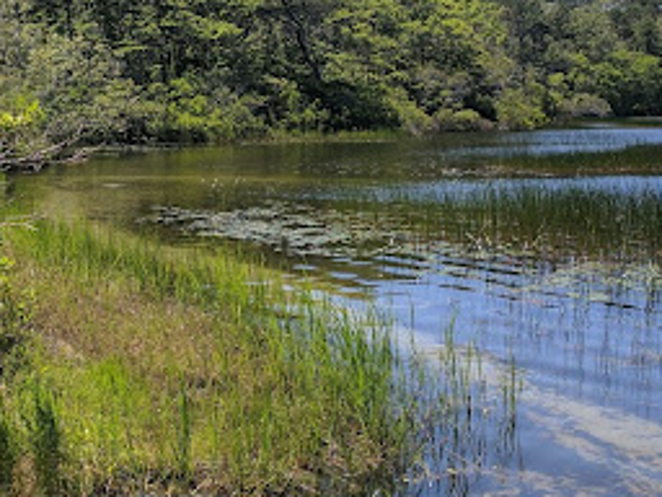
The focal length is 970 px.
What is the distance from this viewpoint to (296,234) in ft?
68.3

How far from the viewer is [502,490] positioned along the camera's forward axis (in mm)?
7470

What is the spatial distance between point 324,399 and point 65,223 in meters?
10.6

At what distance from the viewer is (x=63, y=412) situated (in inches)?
279

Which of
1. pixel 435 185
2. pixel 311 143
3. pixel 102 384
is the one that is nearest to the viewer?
pixel 102 384

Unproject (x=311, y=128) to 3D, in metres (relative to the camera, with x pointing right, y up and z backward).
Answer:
(-1.51, 9.03, -72.23)

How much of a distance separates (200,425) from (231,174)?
2991cm

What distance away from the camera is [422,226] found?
2189cm

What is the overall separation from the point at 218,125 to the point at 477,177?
33.8m

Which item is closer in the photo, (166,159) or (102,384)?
(102,384)

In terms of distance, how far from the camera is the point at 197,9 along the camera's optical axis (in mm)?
76857

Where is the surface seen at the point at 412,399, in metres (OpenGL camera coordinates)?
(0.71, -1.34, -8.88)

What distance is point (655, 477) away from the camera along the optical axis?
7894 mm

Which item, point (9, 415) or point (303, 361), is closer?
point (9, 415)

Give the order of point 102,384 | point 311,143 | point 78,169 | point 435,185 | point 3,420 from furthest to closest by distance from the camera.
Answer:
point 311,143 → point 78,169 → point 435,185 → point 102,384 → point 3,420

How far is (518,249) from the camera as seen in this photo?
733 inches

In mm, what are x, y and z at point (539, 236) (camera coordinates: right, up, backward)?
(4178, 268, -20047)

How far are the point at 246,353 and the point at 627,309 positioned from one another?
6.51 metres

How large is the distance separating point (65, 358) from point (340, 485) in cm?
297

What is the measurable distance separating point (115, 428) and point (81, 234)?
9664 millimetres

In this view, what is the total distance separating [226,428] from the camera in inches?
295

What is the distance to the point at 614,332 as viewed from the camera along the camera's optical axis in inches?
496
